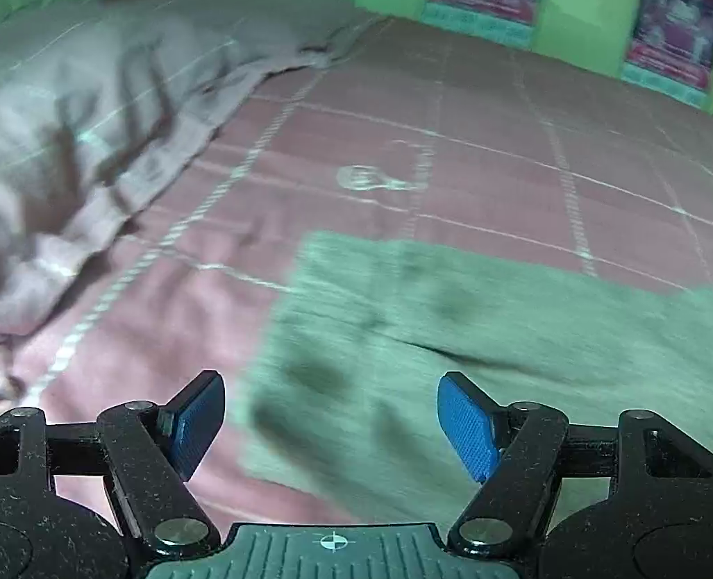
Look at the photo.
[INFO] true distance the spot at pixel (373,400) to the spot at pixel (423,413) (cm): 2.3
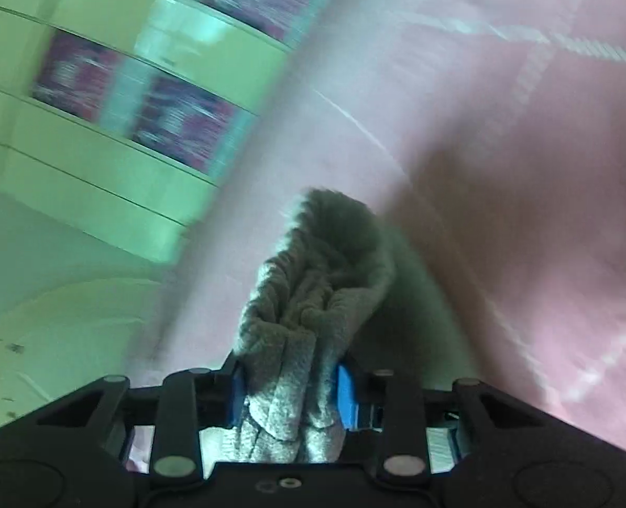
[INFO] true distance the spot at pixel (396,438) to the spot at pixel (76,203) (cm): 218.6
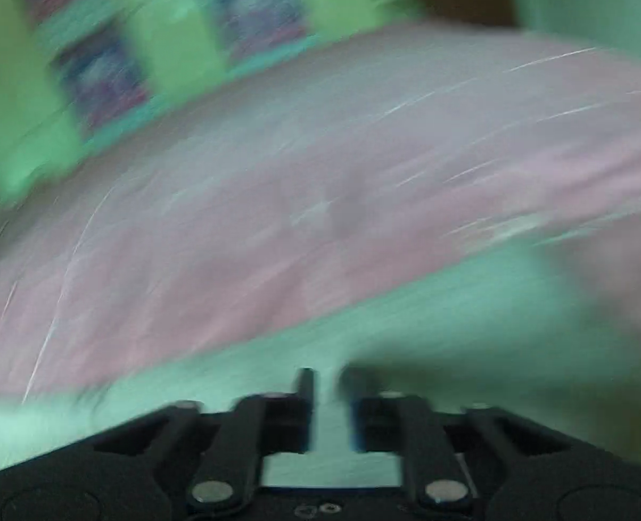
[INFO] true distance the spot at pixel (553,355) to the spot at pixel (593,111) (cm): 29.8
